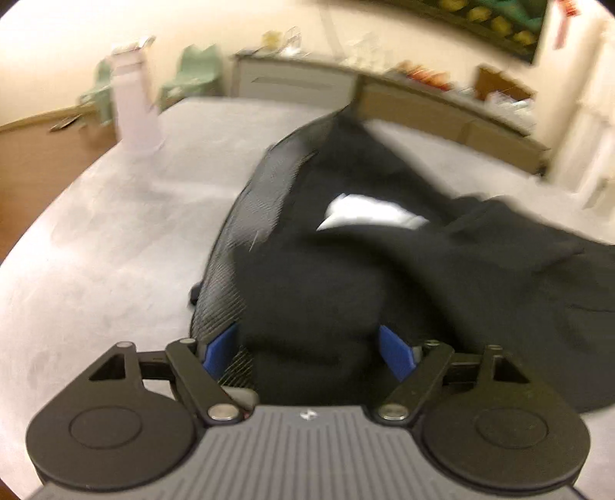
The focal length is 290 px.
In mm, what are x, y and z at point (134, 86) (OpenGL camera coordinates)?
(-219, 221, -260)

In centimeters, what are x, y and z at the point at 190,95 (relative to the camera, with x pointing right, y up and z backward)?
(-64.4, 91.0, -127.8)

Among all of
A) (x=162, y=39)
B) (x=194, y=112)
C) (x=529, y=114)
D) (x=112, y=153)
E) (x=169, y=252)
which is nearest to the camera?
(x=169, y=252)

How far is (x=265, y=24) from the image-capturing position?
120.3cm

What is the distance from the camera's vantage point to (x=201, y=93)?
131.0 cm

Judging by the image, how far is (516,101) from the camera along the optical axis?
3.971ft

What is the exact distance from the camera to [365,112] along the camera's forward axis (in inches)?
50.51

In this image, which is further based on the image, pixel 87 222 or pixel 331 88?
pixel 331 88

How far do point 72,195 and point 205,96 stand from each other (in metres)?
1.42

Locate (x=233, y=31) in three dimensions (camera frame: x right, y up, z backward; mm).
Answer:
(-441, 1356, -1232)

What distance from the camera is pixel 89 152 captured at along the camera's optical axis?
3.927ft

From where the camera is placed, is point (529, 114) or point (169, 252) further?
point (529, 114)

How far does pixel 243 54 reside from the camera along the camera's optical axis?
3.723 ft

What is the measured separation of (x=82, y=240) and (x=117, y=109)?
0.19m

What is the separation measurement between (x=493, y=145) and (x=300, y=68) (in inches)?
42.51

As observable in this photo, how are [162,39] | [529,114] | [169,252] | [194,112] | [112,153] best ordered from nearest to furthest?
1. [169,252]
2. [112,153]
3. [194,112]
4. [529,114]
5. [162,39]

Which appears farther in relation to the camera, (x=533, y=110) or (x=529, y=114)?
(x=533, y=110)

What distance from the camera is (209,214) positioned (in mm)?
269

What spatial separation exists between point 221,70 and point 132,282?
1.71m

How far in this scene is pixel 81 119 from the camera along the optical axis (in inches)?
55.07

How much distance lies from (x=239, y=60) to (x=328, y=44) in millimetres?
522

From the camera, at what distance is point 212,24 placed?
1.19 m

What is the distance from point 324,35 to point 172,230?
1.61 m
